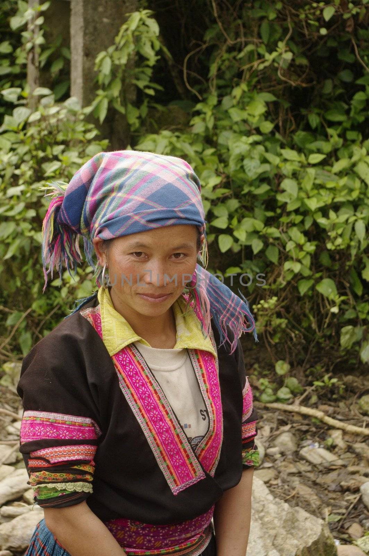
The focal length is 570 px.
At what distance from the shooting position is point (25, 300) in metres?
4.04

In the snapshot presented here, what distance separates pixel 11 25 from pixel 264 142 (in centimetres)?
181

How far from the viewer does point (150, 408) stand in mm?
1385

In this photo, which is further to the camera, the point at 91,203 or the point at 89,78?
the point at 89,78

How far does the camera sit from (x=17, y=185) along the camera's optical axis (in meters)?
3.82

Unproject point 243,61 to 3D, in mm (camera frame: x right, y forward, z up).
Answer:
(398, 3846, 1453)

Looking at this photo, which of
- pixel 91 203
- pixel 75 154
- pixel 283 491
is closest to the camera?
pixel 91 203

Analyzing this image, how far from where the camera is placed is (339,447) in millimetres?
3080

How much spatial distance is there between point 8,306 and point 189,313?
9.31 feet

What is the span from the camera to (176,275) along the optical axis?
4.55 ft

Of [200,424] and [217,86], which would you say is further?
[217,86]

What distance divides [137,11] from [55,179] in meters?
1.21

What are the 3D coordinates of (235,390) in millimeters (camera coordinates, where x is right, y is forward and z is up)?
(140, 1586, -312)

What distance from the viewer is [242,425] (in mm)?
1647

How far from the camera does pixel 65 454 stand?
1289mm

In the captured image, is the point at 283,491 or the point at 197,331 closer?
the point at 197,331

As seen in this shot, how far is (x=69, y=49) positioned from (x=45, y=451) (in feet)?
10.8

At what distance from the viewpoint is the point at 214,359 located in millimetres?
1557

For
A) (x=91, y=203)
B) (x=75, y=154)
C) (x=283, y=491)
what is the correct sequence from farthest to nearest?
(x=75, y=154) > (x=283, y=491) > (x=91, y=203)

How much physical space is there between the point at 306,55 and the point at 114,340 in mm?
3081

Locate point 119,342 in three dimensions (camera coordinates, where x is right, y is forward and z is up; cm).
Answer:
(-16, 140, -16)

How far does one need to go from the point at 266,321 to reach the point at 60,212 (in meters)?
2.45

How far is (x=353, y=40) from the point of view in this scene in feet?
12.0
